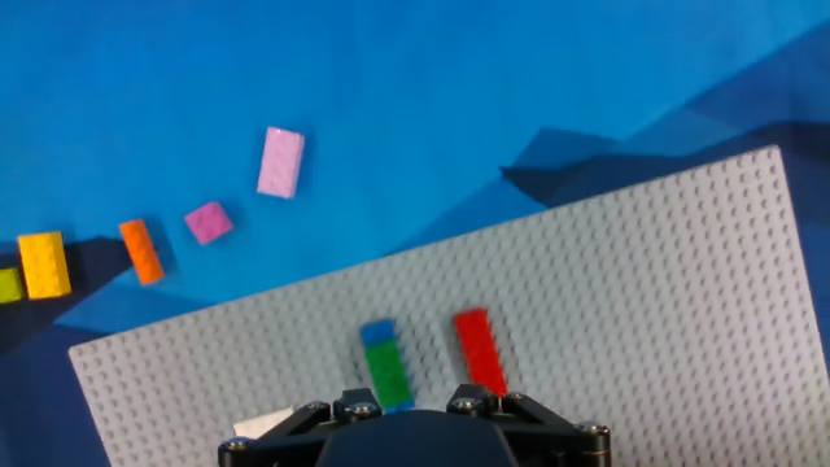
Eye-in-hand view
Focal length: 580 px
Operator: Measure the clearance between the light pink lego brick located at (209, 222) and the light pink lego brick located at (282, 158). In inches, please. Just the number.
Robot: 0.8
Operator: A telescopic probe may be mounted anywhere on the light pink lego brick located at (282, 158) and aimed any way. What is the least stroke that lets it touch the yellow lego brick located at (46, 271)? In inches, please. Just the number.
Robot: 4.1
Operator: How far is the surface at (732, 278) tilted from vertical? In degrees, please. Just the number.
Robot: 89
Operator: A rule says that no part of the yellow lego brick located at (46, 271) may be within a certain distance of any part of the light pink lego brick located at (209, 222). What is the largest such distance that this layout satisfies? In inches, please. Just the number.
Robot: 2.6
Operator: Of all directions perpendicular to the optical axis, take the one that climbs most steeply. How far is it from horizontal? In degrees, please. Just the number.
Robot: 6
